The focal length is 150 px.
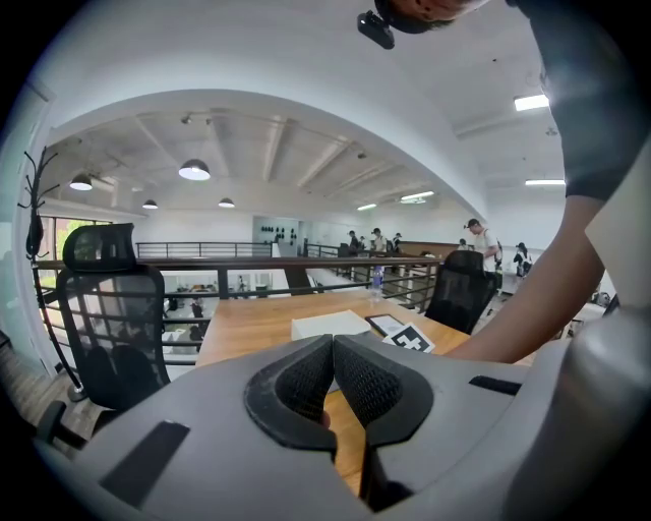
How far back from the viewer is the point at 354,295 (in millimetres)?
1038

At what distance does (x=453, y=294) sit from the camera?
3.251 ft

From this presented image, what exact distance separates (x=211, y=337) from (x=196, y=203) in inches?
235.11

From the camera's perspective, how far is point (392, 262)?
4.931 feet

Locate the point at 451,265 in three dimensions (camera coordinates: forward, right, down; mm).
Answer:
(1053, 980, 43)

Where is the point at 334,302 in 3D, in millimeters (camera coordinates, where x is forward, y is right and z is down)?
(891, 28, 255)

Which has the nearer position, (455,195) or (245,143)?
(455,195)

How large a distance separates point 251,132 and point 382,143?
3168mm

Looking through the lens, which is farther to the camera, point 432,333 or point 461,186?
point 461,186

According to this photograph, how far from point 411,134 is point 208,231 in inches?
245.58

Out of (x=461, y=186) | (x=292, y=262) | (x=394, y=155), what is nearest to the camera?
(x=292, y=262)

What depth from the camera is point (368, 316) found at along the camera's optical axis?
0.711 metres

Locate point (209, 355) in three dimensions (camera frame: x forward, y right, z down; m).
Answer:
(0.349, -0.363, 0.290)

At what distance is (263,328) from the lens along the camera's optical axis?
1.824ft

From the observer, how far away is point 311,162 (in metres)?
4.073

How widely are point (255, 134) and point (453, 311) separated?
4.575 meters

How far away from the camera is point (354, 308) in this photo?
82.7 centimetres

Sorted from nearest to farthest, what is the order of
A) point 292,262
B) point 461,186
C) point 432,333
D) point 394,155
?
point 432,333 → point 292,262 → point 394,155 → point 461,186

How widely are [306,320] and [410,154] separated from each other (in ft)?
6.317

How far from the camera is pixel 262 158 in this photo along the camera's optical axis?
376.7 cm

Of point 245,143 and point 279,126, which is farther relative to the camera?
point 245,143

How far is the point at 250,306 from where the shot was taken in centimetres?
72.5

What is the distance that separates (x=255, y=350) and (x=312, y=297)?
538 mm
